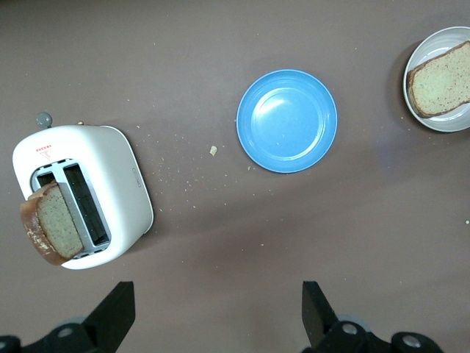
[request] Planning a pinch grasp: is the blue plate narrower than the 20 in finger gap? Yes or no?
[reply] Yes.
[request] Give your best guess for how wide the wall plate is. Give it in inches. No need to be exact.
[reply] I can't answer that: there isn't a wall plate in the photo.
